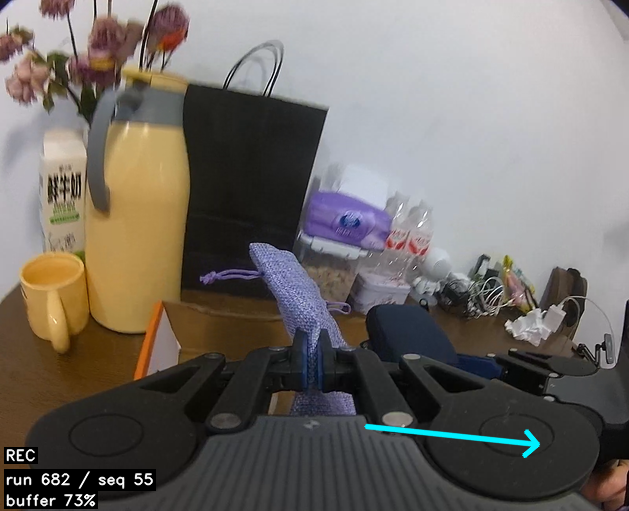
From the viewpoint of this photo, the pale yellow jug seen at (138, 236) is 28.2 centimeters away.
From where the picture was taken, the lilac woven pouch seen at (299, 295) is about 15.8 centimeters away.
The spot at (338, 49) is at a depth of 45.8 centimeters.
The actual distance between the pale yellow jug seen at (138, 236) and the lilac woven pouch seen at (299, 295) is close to 22.8 centimeters.
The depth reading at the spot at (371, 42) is 46.1 centimeters.
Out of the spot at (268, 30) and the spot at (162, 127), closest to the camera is the spot at (162, 127).
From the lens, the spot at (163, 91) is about 25.0 centimeters away.
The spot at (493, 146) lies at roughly 61.5 centimeters from the camera.
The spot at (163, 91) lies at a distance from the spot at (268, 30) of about 30.5 centimeters.
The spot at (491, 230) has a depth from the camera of 71.7 centimeters.
